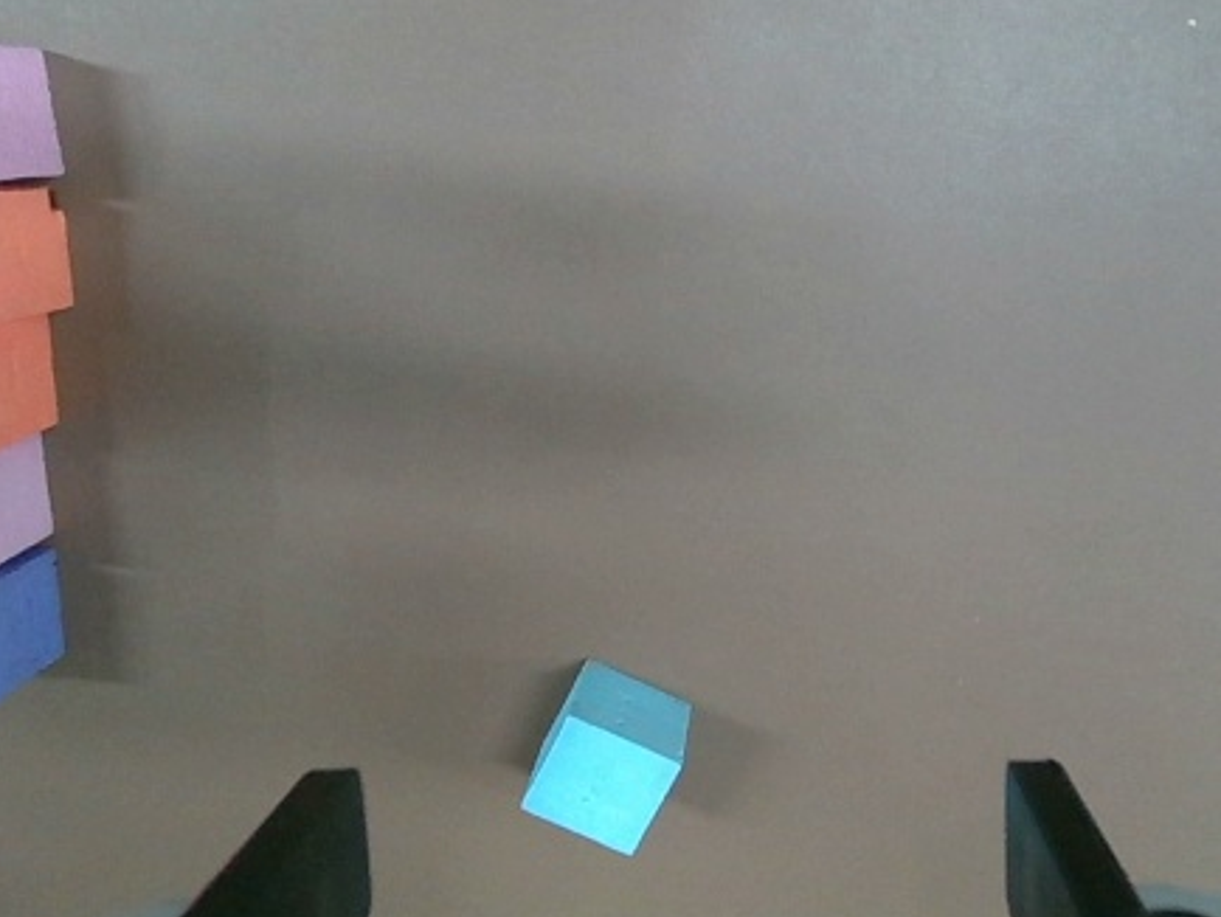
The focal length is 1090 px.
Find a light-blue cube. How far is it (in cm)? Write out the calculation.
Location: (603, 758)
Opposite edges: (579, 833), (646, 681)
Apparent size = √((646 - 579)² + (833 - 681)²) = 166 px
True size ≈ 8.0 cm
Depth = focal length × true size / apparent size = 1090 × 8.0 / 166 = 52.5 cm
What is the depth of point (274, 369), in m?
0.544
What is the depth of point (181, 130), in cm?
51.8
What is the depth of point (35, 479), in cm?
55.0
